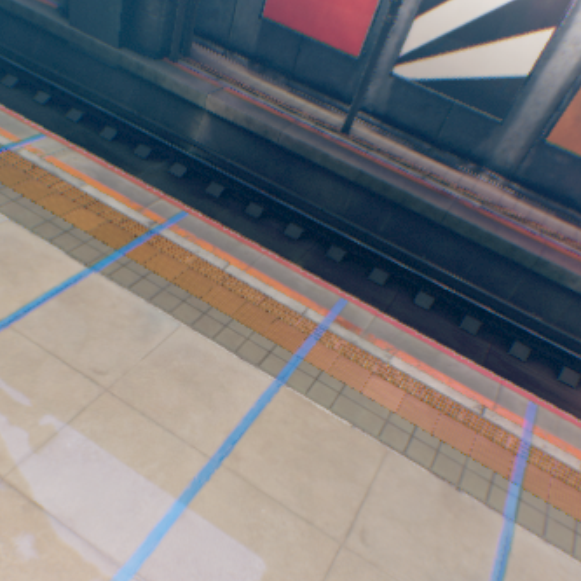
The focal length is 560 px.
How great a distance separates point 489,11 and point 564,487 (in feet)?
31.8

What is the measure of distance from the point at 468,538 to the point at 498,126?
1063cm

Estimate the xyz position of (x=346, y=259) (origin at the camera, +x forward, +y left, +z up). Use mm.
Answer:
(12248, -1099, 555)

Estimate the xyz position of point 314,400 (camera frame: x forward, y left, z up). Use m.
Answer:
(6.88, -0.28, -1.40)

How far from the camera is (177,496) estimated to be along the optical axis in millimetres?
5171

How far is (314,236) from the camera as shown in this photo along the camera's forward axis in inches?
496

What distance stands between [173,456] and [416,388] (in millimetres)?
3607

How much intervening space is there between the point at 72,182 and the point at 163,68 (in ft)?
20.2

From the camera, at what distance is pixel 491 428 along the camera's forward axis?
7.49 meters

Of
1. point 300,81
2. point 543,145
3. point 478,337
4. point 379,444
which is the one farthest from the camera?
point 300,81

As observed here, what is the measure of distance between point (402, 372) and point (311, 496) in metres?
2.70

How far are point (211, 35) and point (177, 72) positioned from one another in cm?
243

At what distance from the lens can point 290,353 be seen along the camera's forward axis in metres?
7.43

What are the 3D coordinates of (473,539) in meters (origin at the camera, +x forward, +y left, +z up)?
(5.95, -1.95, -2.71)

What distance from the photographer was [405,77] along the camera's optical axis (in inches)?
544

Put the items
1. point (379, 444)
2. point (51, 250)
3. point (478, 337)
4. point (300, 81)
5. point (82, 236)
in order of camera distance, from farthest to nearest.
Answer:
point (300, 81) → point (478, 337) → point (82, 236) → point (51, 250) → point (379, 444)

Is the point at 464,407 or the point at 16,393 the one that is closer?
the point at 16,393

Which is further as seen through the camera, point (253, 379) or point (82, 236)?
point (82, 236)

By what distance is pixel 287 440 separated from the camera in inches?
244

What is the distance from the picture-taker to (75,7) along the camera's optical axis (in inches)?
555

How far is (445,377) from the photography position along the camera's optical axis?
8.09 m

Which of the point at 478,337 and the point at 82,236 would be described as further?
the point at 478,337

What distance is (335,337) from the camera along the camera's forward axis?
7980 mm
